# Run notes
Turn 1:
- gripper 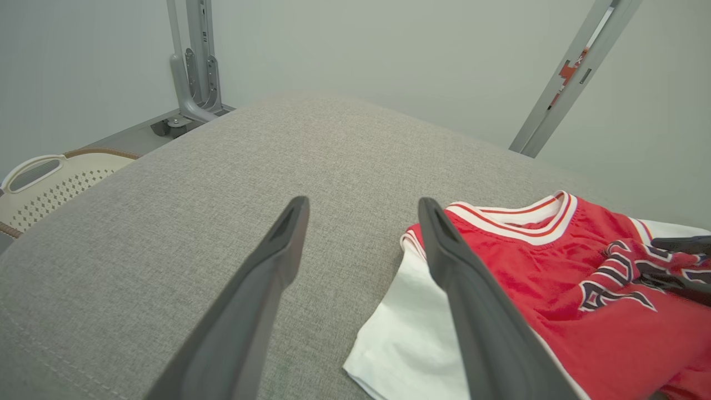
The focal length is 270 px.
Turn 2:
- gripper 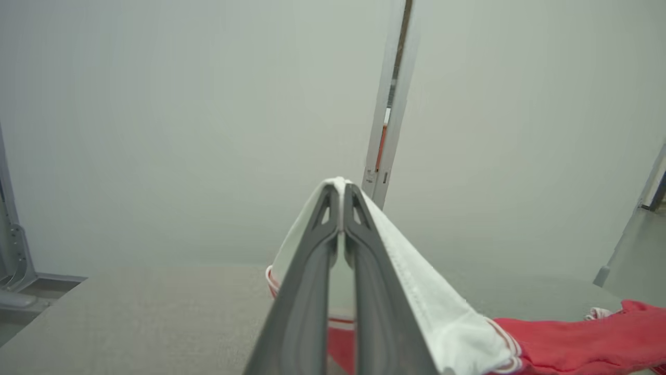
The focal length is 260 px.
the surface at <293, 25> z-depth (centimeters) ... 60.8
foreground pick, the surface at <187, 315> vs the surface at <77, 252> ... surface at <187, 315>
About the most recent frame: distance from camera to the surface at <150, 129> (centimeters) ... 64.2
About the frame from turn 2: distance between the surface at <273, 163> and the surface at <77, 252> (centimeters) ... 64.6
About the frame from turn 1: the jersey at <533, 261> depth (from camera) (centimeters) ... 23.6
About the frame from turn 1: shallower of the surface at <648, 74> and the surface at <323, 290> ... surface at <323, 290>
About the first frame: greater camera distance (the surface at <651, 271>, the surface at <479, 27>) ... surface at <479, 27>
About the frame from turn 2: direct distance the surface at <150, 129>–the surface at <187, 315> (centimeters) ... 51.3
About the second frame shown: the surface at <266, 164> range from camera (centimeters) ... 69.9
